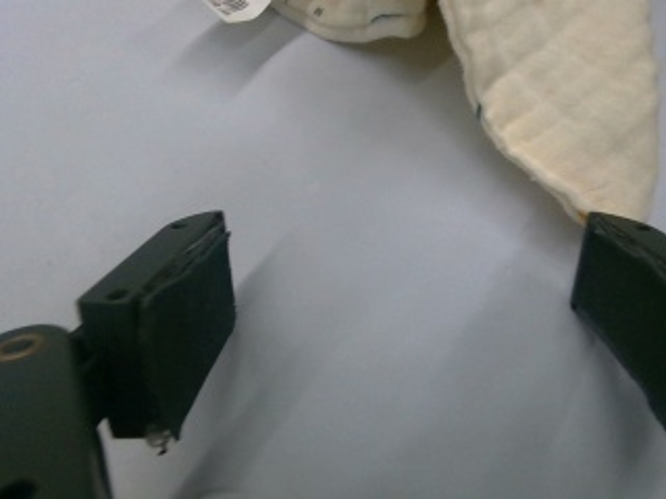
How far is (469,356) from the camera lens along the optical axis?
100mm

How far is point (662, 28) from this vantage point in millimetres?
135

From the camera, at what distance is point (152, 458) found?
98mm

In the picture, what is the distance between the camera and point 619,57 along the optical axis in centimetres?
10.0

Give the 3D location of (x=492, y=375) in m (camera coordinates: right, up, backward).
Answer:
(0.036, -0.028, -0.098)

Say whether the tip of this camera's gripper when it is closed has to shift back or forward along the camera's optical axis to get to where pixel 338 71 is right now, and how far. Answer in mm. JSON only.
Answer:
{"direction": "forward", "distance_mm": 31}

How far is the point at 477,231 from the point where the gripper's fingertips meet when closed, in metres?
0.018

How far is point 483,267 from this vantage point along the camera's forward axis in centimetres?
10.9

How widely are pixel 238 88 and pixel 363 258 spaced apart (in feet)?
0.230

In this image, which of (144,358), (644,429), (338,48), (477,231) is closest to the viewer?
(144,358)

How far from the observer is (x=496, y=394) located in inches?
3.77

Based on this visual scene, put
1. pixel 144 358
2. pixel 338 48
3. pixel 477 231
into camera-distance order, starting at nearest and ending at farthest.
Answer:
pixel 144 358 → pixel 477 231 → pixel 338 48

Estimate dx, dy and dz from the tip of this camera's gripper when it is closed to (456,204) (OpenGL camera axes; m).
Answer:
(0.013, 0.014, -0.007)

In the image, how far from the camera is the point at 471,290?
10.7 centimetres

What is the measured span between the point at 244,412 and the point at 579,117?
99 millimetres

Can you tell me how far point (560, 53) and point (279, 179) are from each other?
0.077m

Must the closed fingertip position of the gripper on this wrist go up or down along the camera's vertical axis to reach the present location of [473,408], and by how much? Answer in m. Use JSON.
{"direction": "down", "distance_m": 0.032}

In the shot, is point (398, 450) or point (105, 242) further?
point (105, 242)

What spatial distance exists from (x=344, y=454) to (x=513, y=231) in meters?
0.067

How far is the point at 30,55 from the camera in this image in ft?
0.518

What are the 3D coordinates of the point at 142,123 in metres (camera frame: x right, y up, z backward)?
(-0.056, 0.038, -0.140)

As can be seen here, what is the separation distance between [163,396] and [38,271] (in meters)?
0.073

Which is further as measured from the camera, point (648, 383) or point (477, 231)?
point (477, 231)

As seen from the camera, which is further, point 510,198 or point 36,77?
point 36,77

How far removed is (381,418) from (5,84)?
0.155m

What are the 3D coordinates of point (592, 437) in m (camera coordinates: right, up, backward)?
(0.055, -0.040, -0.090)

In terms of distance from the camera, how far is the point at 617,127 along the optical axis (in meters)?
0.095
